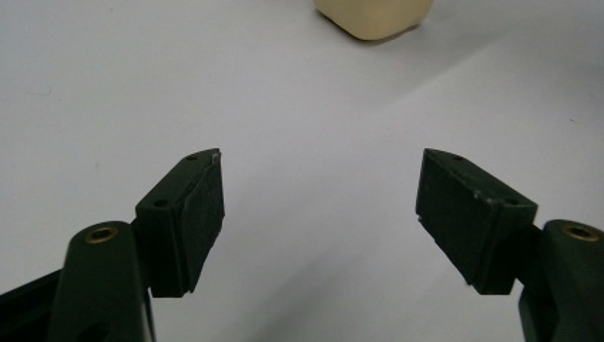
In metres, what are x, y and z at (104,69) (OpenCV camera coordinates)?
(-0.141, -0.073, 0.219)

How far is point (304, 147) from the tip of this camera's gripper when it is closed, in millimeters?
81

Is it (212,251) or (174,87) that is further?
(174,87)

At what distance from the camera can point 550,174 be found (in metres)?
0.189

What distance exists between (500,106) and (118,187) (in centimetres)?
25.6

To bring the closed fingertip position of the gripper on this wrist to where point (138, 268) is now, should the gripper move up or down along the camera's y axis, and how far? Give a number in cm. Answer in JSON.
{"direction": "down", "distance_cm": 2.4}

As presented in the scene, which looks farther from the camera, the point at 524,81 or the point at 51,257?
the point at 524,81

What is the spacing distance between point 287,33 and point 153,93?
0.393ft

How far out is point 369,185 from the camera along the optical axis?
6.91 inches

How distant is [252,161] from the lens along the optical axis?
7.08 inches

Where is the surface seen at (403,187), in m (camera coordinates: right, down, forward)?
(0.058, 0.009, 0.176)

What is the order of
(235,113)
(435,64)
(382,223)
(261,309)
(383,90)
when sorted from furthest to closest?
(435,64) > (383,90) > (235,113) > (382,223) > (261,309)

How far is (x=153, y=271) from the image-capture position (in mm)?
74

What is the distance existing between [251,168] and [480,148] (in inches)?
5.73

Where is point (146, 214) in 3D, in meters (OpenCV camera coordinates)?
(-0.035, 0.010, 0.070)

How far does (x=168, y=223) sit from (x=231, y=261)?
0.082m

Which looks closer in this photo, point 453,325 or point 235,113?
point 453,325

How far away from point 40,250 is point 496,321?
211 millimetres

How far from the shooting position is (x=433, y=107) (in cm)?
21.7

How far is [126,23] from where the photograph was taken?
0.831 feet

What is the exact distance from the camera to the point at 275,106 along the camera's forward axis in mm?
208

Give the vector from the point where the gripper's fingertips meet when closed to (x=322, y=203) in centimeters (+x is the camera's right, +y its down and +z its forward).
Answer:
(0.6, 2.2, 5.9)

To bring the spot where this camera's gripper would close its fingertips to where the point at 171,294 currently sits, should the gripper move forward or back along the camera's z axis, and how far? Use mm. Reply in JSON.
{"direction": "back", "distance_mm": 32}

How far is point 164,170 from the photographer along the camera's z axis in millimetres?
173

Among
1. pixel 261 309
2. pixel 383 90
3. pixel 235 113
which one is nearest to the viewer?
pixel 261 309

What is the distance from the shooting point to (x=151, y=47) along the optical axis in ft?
0.776

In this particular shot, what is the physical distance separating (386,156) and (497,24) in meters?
0.213
